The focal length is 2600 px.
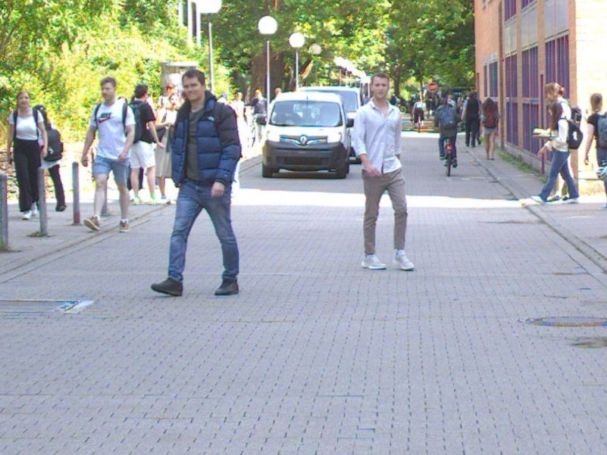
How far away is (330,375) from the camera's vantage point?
48.8ft

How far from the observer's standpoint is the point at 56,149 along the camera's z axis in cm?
3546

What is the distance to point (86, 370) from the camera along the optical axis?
1512cm

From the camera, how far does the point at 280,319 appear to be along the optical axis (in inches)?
745

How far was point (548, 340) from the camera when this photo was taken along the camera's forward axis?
1722 centimetres

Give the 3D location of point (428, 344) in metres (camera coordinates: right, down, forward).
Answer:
(0.81, 0.76, 16.82)

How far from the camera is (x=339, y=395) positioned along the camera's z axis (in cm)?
1385

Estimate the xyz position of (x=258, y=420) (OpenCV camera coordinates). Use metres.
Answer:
(-0.22, 0.93, 12.71)

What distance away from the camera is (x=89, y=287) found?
22229 millimetres

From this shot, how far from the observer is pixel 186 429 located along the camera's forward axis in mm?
12494

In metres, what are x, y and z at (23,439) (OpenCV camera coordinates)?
(-1.29, 0.97, 12.06)

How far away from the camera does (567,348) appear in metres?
16.6
